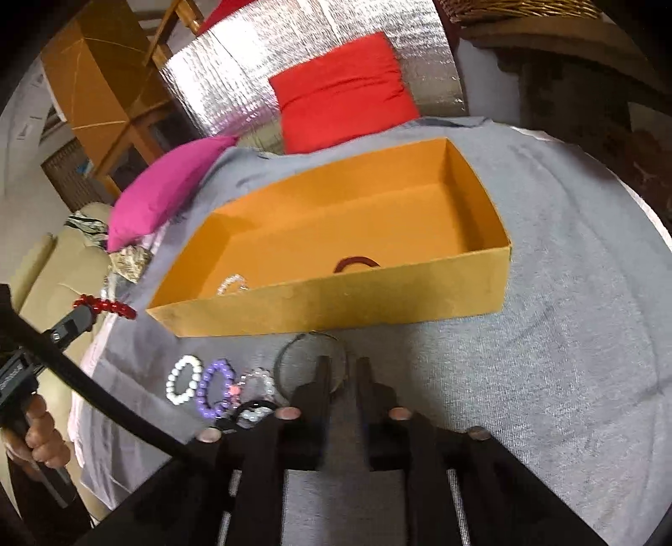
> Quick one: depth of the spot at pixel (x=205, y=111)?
71.1cm
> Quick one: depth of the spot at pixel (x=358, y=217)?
29.4cm
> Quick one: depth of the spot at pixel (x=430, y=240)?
22.7cm
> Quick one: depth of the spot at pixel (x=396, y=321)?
18.5cm
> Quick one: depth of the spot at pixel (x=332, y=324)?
19.8cm
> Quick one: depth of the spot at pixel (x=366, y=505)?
11.9cm
